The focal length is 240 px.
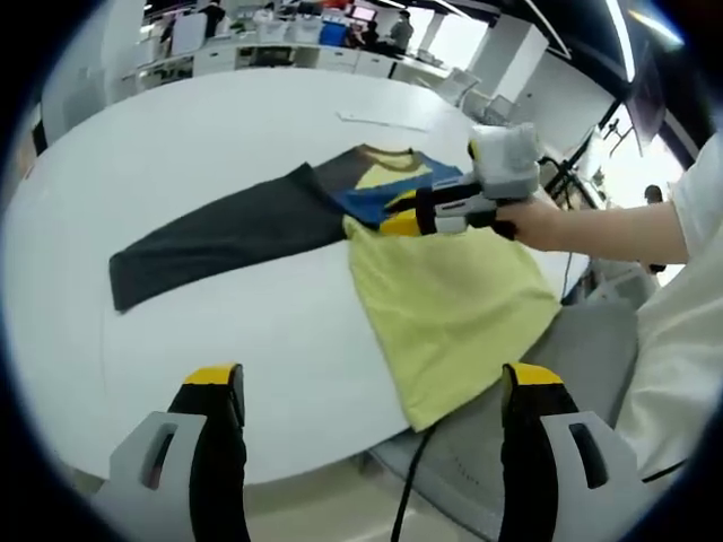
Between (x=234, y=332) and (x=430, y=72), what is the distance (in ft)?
10.656

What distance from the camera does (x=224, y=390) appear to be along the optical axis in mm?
74

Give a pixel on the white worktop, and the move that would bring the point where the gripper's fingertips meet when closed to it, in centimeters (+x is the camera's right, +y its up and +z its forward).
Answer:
(226,136), offset (-27.6, 29.9, 22.5)

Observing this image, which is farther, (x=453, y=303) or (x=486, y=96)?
(x=486, y=96)

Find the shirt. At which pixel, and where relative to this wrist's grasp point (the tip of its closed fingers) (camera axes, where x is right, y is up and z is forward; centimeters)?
[441, 294], offset (8.9, 1.5, 16.2)

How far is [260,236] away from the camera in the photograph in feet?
0.849

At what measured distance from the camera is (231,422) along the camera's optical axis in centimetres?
6.3

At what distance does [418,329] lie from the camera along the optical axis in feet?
0.813

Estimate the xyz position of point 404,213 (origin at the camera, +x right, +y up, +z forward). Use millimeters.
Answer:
(39, 60, 272)

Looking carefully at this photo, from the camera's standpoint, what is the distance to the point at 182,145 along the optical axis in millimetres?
305

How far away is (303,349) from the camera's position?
209mm

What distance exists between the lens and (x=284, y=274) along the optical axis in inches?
9.60

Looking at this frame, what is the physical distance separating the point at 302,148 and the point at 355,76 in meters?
0.770

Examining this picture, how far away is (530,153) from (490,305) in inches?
8.28

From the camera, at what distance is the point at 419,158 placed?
46.9 centimetres

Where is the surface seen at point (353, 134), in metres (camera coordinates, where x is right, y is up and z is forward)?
(-0.039, 0.279, 0.458)

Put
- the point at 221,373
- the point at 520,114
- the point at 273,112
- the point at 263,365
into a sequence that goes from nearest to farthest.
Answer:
the point at 221,373
the point at 263,365
the point at 273,112
the point at 520,114

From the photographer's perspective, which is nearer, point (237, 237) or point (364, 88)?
point (237, 237)
